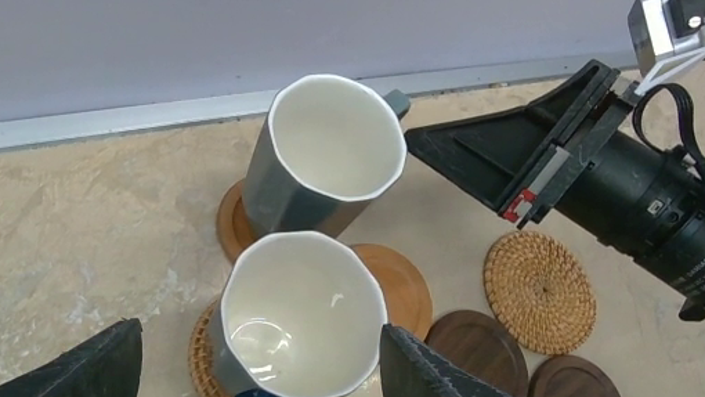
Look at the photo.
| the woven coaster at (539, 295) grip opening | 11 cm |
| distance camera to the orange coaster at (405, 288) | 41 cm |
